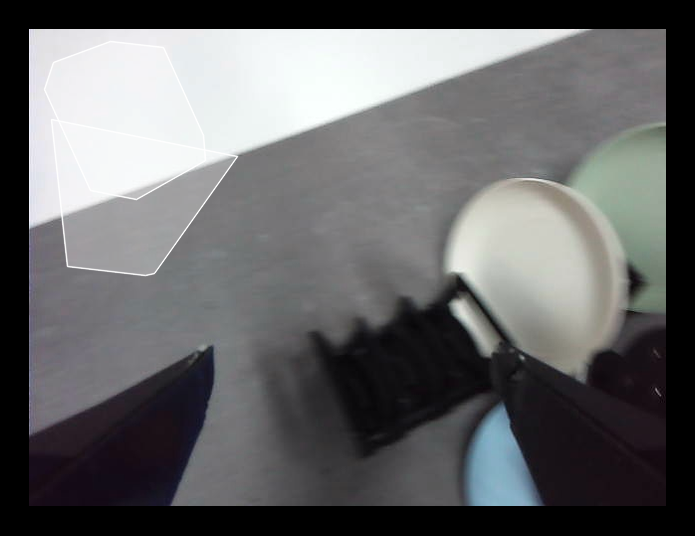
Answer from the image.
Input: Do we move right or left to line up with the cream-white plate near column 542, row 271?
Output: right
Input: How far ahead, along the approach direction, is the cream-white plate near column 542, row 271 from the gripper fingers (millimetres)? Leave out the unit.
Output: 316
